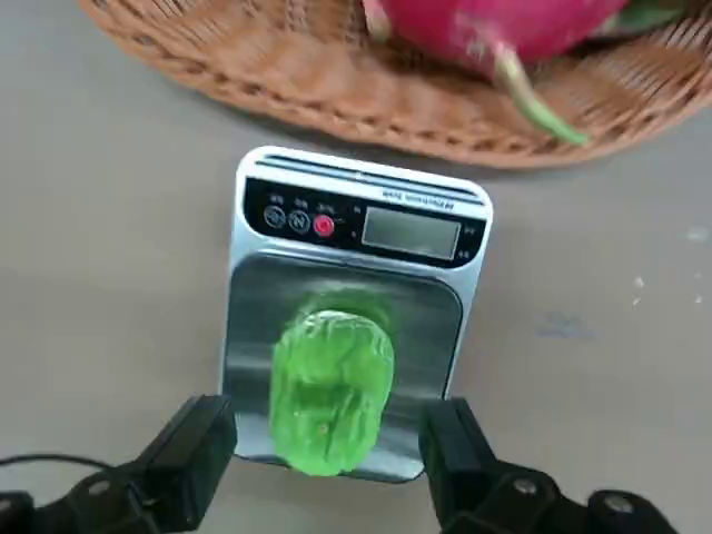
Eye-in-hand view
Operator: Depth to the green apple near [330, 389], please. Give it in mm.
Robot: Its depth is about 193 millimetres.
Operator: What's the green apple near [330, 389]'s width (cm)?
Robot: Close to 5.7 centimetres.
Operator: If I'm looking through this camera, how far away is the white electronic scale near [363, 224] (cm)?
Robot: Depth: 24.9 centimetres.
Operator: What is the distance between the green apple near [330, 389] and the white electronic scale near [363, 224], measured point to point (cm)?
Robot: 9.9 centimetres
